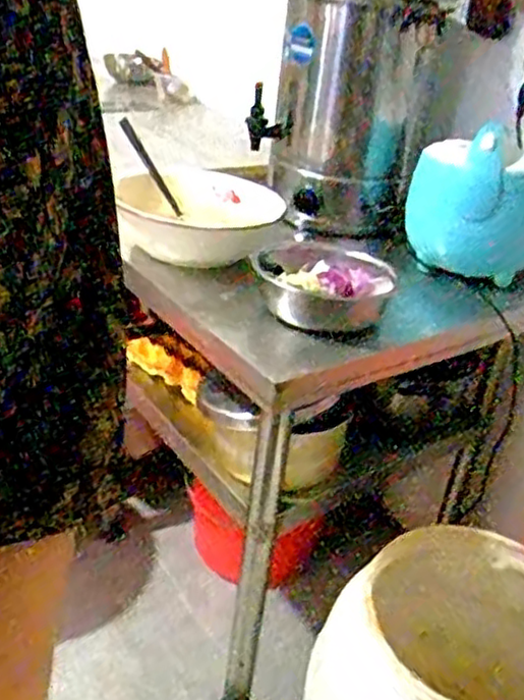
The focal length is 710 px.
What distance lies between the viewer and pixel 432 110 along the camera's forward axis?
1.159 m

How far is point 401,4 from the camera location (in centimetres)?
110.2

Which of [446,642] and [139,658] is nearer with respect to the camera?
[446,642]

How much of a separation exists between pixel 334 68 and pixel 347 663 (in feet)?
3.026

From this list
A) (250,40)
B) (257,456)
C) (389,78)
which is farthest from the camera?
(250,40)

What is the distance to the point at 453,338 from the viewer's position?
1217 millimetres

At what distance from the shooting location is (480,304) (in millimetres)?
1150

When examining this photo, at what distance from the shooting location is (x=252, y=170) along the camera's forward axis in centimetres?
134.2

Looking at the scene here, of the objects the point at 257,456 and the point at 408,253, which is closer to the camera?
the point at 257,456

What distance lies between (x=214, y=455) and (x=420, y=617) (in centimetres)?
47.0

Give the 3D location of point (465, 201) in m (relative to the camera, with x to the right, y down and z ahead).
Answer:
(0.329, -0.240, 1.122)

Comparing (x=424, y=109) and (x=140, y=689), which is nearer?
(x=424, y=109)

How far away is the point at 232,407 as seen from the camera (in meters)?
1.065

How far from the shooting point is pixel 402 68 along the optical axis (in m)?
1.146

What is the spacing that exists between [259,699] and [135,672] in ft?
0.880

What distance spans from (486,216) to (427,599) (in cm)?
65.9

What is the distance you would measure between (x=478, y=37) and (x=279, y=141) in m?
0.388

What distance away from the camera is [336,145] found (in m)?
1.247

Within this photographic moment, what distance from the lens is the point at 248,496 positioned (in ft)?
3.661

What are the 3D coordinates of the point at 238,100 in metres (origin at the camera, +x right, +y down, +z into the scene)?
(-0.045, -0.481, 1.331)

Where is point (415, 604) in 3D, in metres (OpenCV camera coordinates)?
(0.269, 0.441, 1.272)

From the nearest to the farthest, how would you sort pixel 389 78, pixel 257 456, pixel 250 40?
pixel 257 456, pixel 389 78, pixel 250 40

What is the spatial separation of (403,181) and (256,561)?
675 millimetres
